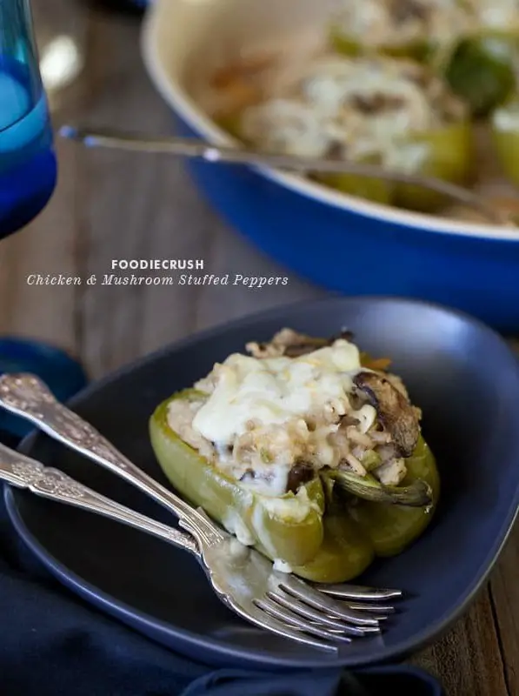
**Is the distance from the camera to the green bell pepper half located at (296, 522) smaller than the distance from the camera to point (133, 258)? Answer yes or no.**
yes

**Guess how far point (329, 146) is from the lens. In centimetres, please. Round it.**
66 cm

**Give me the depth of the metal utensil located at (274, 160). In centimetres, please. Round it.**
60 cm

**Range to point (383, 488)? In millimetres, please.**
462 mm

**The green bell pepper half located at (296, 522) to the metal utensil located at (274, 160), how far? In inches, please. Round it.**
8 in

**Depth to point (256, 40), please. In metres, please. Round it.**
0.80 m

